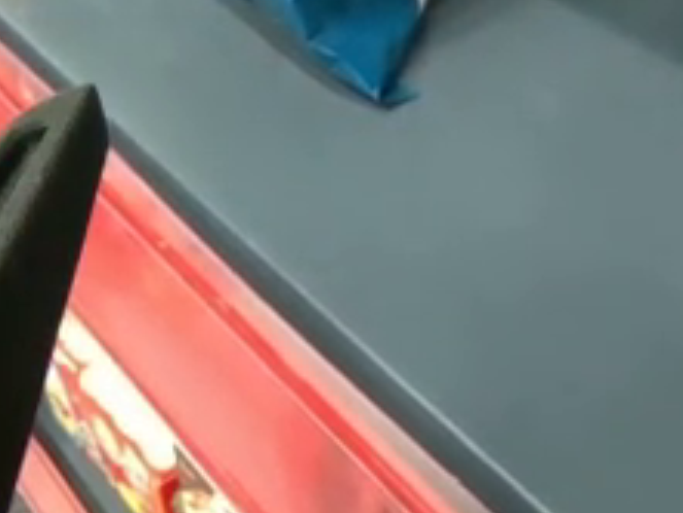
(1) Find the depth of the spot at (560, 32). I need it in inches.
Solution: 11.3 in
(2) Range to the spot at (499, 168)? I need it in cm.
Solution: 24.9 cm
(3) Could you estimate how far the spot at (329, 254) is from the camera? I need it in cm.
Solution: 23.8 cm
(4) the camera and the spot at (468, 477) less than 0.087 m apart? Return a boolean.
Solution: False
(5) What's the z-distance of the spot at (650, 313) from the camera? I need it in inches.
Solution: 8.5 in
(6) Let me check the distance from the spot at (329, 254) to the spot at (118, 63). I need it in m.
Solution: 0.098 m
